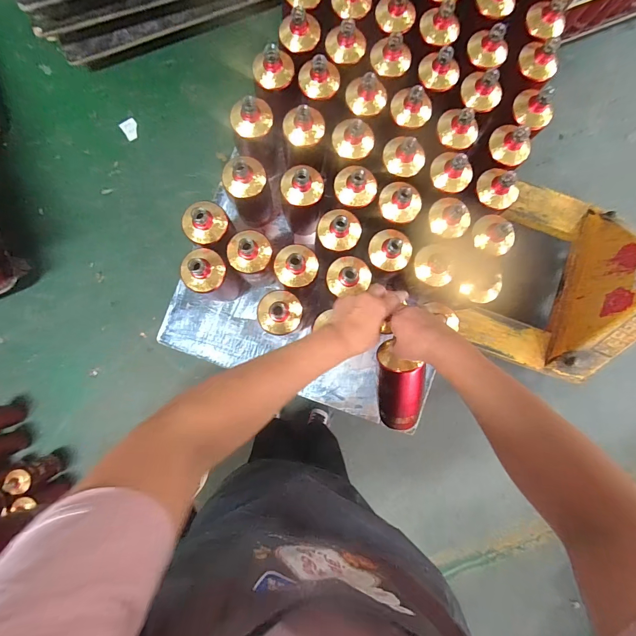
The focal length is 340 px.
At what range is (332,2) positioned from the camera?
0.65 meters

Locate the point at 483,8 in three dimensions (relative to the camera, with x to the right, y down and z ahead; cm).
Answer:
(32.8, -61.2, 67.2)

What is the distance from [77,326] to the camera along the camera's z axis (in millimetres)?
1313

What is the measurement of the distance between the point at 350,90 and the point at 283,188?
221 mm

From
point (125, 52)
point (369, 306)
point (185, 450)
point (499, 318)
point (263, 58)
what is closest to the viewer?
point (185, 450)

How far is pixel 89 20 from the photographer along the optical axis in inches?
48.73

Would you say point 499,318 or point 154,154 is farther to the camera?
point 154,154

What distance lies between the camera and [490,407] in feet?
1.10

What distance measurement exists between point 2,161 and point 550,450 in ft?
6.02

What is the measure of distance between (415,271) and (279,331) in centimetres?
26.6

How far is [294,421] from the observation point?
122.8 centimetres

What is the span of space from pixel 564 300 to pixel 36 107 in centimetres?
219.1

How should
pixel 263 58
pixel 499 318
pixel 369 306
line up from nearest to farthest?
pixel 369 306 → pixel 263 58 → pixel 499 318

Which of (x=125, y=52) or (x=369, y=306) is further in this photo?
(x=125, y=52)

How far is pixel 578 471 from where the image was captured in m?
0.27

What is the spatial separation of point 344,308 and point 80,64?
5.341 ft

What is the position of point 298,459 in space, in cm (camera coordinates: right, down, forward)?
(-6.6, 48.8, 116.9)

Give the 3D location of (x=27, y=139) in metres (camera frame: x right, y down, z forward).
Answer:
(-1.130, -0.695, 1.321)

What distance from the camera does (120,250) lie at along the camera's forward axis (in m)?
1.31

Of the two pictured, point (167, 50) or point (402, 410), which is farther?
point (167, 50)

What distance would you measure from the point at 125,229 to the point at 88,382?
24.07 inches

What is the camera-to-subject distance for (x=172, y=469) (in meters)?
0.26

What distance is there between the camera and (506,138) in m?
0.62
